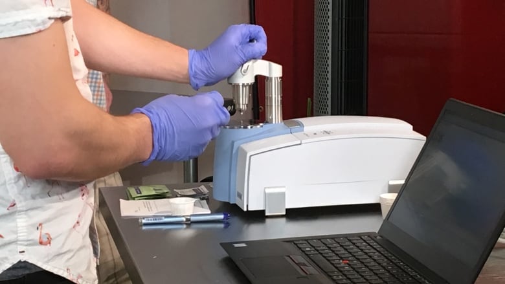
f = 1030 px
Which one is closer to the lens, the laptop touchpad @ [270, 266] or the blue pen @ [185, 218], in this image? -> laptop touchpad
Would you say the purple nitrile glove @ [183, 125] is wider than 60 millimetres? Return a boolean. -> True
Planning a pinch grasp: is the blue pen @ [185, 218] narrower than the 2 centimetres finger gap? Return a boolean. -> True
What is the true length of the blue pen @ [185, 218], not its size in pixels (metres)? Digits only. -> 0.137
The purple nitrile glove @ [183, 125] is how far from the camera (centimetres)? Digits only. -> 148.0
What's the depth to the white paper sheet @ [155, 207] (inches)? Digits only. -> 64.2
